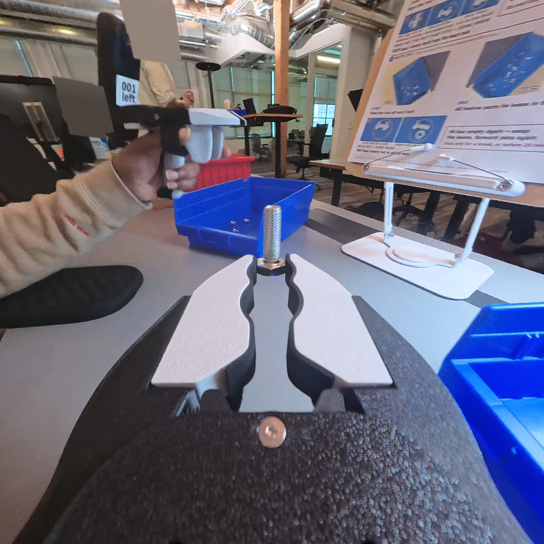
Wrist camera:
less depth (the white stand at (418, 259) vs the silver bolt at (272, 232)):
silver bolt
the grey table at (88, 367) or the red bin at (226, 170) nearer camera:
grey table
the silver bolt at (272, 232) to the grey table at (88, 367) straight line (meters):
0.26
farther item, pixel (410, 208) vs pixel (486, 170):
pixel (410, 208)
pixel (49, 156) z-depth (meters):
2.39
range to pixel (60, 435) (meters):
0.19
